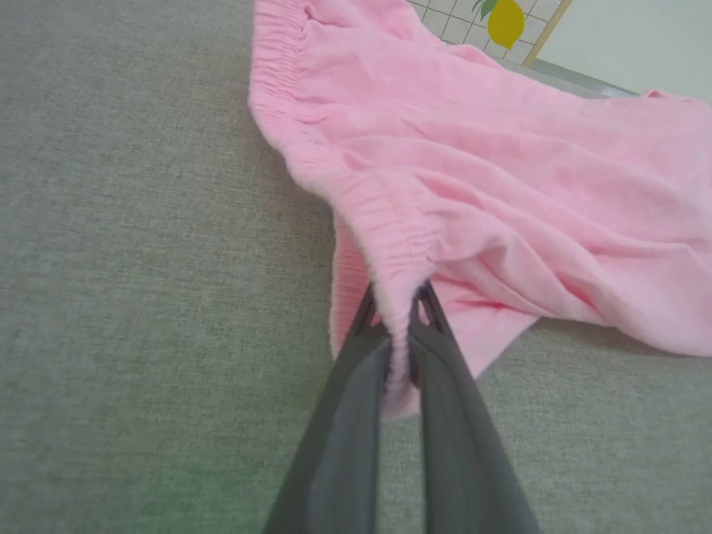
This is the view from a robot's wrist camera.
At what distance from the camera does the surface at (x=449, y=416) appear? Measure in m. About 0.065 metres.
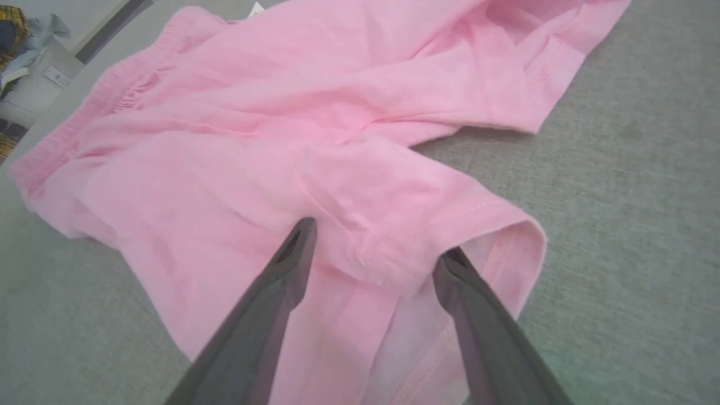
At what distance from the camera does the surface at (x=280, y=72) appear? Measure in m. About 0.164 metres.
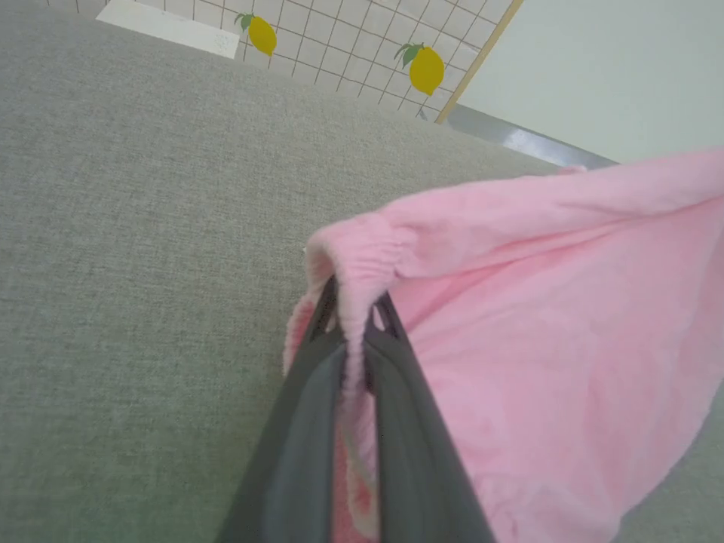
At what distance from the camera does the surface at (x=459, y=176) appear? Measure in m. About 0.274 metres.
